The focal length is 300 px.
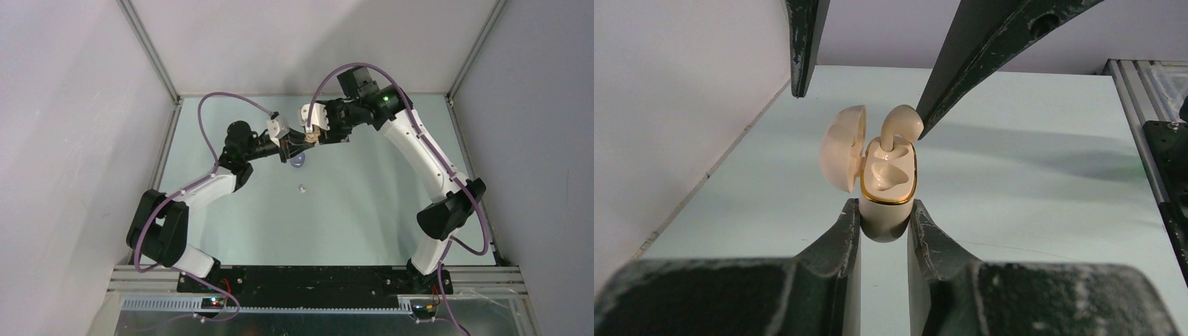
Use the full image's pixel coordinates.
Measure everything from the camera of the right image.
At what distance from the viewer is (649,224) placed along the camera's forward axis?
47.8 cm

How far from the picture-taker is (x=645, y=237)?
472 mm

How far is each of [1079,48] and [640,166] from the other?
847 millimetres

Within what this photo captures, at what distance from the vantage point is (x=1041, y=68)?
0.690m

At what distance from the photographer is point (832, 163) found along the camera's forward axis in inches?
4.28

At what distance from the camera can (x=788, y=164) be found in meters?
0.543

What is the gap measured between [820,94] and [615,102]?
1.175 feet

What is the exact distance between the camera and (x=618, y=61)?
0.414 meters

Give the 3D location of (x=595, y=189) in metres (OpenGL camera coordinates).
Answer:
(-0.404, -0.029, -0.406)

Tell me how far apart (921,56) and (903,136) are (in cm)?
66.8

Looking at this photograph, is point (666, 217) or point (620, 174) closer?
point (620, 174)

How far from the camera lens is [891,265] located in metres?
0.075

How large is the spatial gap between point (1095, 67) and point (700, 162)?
839 mm

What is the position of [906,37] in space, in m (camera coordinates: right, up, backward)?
(0.032, 0.315, -0.720)

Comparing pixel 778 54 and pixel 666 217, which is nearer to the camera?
pixel 666 217

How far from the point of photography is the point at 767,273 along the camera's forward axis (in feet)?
0.113

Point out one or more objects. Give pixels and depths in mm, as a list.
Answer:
- charging case [878, 211]: 114 mm
- domed hinged lid [842, 156]: 108 mm
